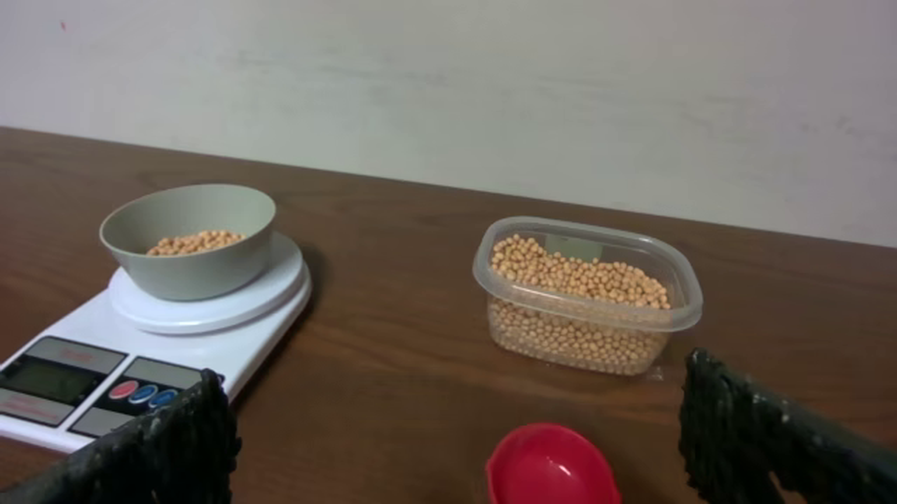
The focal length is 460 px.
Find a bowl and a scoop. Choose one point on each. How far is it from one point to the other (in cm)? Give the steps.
Bowl: at (185, 210), depth: about 38.3 cm
Scoop: at (547, 468), depth: about 25.4 cm
Gap in the image plane: about 31.8 cm
Depth gap = 38.3 - 25.4 = 12.9 cm
Distance = sqrt(gap in the image plane^2 + depth gap^2) = sqrt(31.8^2 + 12.9^2) = 34.3 cm
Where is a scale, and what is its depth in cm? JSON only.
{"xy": [104, 368], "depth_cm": 29.2}
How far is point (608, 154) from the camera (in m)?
0.57
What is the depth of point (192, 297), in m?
0.32
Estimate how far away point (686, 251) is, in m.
0.52
